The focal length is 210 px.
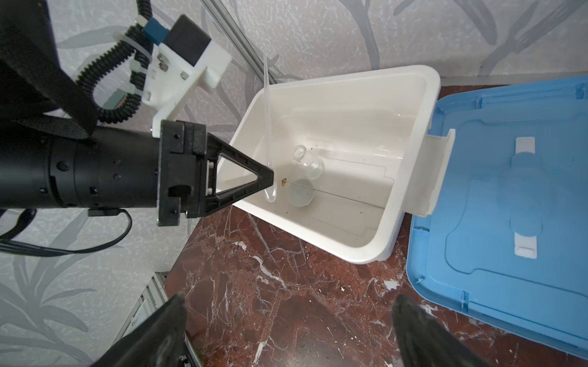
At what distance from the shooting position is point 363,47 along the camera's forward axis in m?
0.48

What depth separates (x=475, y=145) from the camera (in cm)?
33.4

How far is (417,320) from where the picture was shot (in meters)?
0.08

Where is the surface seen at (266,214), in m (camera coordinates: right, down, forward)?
(-0.027, 0.038, 0.289)

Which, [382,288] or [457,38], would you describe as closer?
[382,288]

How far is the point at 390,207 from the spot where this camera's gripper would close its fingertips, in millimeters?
155

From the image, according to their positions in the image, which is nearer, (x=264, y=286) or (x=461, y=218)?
(x=461, y=218)

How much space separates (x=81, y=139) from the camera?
13.3 centimetres

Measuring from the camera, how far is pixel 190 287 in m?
0.56

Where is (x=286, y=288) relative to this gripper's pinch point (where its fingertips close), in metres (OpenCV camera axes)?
(0.001, 0.144, 0.320)

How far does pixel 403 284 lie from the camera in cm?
31.5

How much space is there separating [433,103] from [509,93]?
233 millimetres

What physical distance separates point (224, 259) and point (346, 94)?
456 mm

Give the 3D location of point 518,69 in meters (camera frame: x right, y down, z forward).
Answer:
(0.404, -0.188, 0.360)

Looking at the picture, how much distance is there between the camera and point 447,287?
0.931 ft

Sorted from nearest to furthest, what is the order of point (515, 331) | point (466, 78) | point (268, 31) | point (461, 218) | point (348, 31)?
point (515, 331) → point (461, 218) → point (466, 78) → point (348, 31) → point (268, 31)

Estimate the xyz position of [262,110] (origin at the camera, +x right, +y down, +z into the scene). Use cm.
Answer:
(-5.1, -14.9, 44.4)

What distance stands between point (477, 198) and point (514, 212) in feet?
0.13

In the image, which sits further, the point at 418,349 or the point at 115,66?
the point at 115,66

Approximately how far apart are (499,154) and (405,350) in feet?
1.22

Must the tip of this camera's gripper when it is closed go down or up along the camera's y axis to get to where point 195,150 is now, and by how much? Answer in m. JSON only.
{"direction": "up", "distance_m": 0.073}

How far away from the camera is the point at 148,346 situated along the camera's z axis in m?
0.07

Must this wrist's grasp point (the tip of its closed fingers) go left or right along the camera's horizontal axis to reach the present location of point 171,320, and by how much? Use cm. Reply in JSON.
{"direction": "left", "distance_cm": 4.4}

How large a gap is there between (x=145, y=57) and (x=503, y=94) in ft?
1.63

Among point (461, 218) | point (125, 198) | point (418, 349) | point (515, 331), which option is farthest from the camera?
point (461, 218)

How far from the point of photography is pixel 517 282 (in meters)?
0.25

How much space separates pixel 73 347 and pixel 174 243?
0.35m
